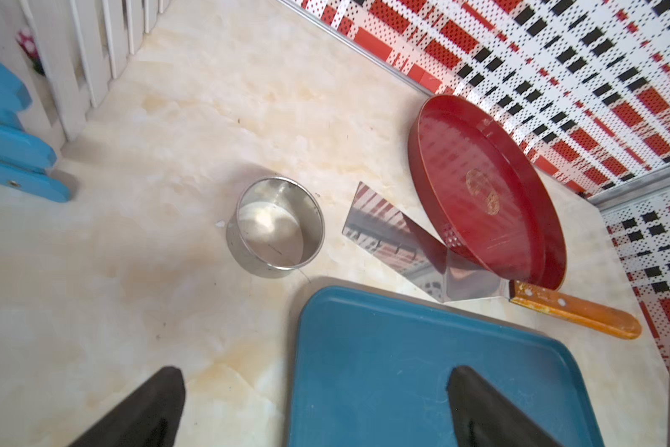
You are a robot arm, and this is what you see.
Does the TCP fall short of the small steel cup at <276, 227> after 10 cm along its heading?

Yes.

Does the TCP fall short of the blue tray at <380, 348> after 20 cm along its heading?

No.

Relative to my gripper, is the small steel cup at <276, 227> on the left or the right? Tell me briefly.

Left, as far as I can tell.

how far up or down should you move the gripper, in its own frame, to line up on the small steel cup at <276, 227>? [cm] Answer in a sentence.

Shift 2.6 cm down.

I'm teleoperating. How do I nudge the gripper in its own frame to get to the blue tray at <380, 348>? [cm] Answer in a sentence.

Move 5.8 cm to the right, 11.2 cm down and 11.0 cm forward.

